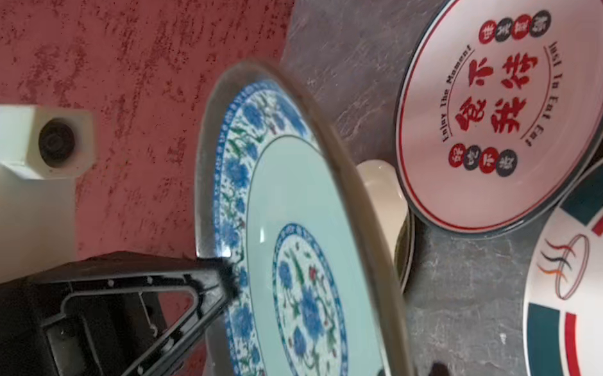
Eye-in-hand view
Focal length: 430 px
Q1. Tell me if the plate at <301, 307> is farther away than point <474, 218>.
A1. No.

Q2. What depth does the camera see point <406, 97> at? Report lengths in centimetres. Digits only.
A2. 37

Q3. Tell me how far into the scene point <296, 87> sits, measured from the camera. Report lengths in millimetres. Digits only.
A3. 105

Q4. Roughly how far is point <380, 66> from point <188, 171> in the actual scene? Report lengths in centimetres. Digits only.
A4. 41

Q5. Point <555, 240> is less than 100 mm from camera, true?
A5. No.

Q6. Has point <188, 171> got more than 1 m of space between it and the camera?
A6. No.

